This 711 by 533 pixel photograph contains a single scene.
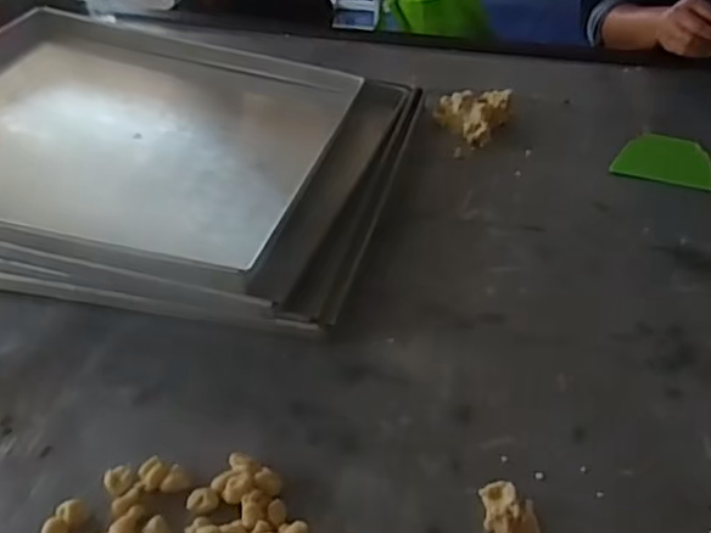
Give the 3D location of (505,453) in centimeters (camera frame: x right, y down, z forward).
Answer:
(12.9, 16.0, 63.4)

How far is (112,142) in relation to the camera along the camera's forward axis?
35.98 inches

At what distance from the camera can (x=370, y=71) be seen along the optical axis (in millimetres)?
1189

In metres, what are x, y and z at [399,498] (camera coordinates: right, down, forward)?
(0.037, 0.190, 0.608)

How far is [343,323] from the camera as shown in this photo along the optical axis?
74.1 cm

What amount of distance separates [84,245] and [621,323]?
1.786 feet

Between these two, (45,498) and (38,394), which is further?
(38,394)

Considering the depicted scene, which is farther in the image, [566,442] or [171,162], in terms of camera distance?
[171,162]

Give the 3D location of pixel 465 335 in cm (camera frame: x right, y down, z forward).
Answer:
(11.0, 6.9, 74.1)

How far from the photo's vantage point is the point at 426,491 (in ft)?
2.010

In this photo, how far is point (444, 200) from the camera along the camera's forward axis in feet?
2.987

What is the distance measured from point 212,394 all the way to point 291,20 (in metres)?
1.208

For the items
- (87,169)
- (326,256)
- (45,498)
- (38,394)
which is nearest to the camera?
(45,498)

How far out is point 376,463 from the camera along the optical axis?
633 mm

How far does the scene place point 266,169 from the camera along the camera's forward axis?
996 millimetres

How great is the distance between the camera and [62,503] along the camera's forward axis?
0.610 m

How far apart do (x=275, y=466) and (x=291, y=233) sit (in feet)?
0.864

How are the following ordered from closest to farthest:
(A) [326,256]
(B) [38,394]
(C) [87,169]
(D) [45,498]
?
1. (D) [45,498]
2. (B) [38,394]
3. (A) [326,256]
4. (C) [87,169]

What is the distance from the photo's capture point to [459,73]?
1127 millimetres

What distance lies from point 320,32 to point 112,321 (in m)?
1.070

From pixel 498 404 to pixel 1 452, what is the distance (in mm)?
441

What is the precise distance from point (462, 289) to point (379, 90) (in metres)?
0.380

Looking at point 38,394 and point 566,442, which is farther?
point 38,394
